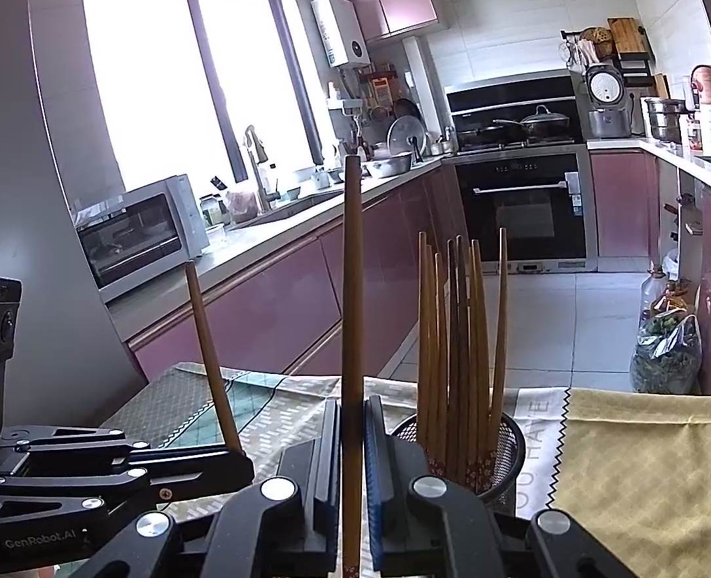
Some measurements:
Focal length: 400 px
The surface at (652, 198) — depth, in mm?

1747 millimetres

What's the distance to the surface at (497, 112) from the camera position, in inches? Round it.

94 inches

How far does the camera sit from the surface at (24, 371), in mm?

471 millimetres

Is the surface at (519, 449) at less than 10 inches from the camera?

Yes

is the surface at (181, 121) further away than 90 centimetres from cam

Yes

